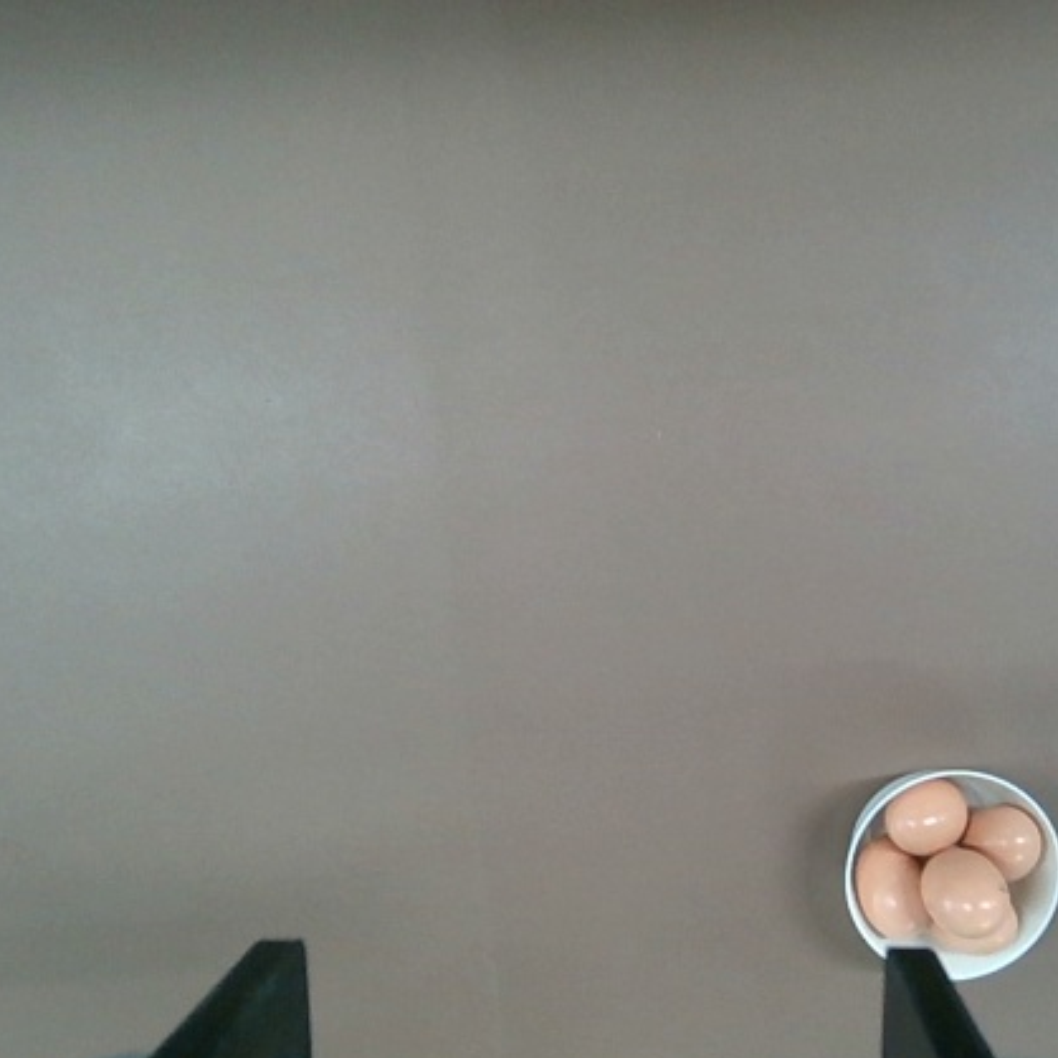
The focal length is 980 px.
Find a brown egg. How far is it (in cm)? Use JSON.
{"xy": [1003, 833], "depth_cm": 53.1}
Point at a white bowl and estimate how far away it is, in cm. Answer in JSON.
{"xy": [1036, 897], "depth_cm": 53.9}
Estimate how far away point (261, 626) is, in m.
0.56
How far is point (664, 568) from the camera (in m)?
0.56
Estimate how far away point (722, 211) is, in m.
0.53
